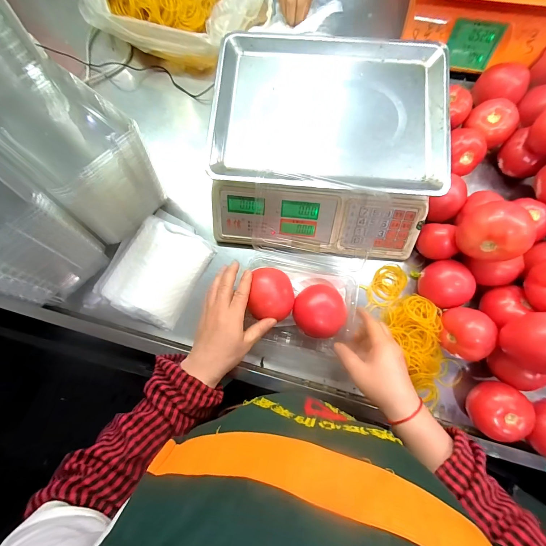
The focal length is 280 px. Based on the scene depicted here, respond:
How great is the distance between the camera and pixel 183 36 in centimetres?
46.9

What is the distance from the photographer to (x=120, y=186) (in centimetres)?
37.7

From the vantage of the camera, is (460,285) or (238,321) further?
(460,285)

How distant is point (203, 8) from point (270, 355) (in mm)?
647

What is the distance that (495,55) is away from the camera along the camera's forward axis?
47.9 cm

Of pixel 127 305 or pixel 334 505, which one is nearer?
pixel 334 505

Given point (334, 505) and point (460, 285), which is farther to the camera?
point (460, 285)

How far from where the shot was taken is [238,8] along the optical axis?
458mm

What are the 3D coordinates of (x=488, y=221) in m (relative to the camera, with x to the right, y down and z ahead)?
(0.279, -0.067, 0.357)

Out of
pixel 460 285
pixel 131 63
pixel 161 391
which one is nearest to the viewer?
pixel 161 391

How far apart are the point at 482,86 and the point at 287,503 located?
2.197 feet

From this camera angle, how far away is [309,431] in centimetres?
24.2

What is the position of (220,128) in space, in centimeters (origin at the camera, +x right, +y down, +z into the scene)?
(-7.6, -20.9, 39.8)

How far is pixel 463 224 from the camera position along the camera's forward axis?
383mm

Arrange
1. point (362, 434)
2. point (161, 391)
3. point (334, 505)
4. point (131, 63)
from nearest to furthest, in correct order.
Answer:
point (334, 505), point (362, 434), point (161, 391), point (131, 63)

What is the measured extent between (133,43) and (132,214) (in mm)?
338

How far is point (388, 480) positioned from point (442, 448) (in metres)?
0.144

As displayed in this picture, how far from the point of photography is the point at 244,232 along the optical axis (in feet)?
1.516

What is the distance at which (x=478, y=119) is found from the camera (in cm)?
46.0

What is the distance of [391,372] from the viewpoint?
1.081 ft

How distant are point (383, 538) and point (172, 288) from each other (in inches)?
15.57

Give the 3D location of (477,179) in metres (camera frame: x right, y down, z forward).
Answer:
(0.368, -0.169, 0.497)

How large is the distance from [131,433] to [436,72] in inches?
24.64
